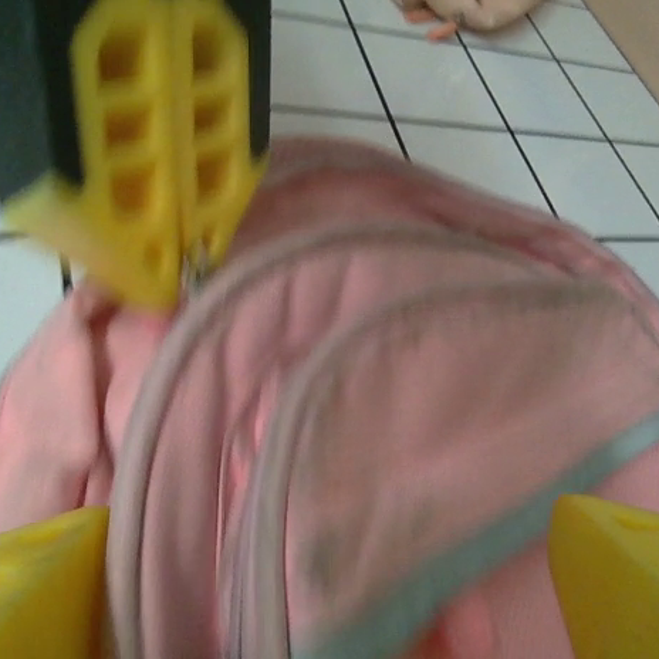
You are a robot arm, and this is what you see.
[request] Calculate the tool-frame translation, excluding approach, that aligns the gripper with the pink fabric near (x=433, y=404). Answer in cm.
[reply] To line the gripper up with the pink fabric near (x=433, y=404) in its own frame, it should move 3.3 centimetres right and 2.7 centimetres down.
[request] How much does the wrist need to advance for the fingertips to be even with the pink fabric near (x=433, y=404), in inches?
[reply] The along-axis distance from the fingertips to the pink fabric near (x=433, y=404) works out to 3.0 inches.
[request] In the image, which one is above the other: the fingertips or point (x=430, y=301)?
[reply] Point (x=430, y=301) appears above the fingertips in the image.
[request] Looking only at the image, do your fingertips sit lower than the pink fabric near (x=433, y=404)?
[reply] Yes.
